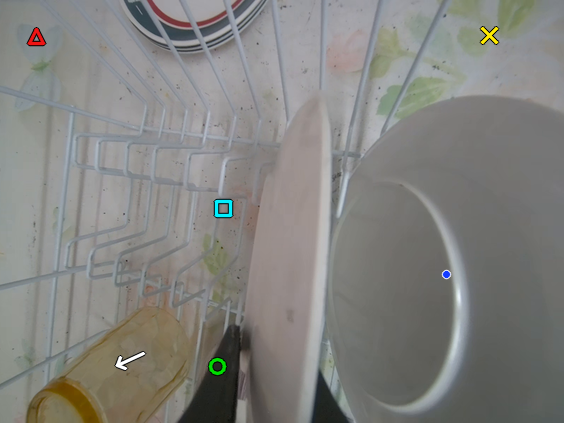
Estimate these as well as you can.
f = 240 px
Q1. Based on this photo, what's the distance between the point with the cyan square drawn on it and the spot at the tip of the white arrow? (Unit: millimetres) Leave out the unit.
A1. 145

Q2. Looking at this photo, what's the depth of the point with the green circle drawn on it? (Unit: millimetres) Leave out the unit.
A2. 73

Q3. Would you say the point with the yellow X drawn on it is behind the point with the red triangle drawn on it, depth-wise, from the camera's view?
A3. nope

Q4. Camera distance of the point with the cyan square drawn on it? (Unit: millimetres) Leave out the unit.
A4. 241

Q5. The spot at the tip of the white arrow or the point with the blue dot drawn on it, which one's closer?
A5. point with the blue dot drawn on it

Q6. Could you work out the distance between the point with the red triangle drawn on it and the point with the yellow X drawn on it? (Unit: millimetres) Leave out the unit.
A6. 487

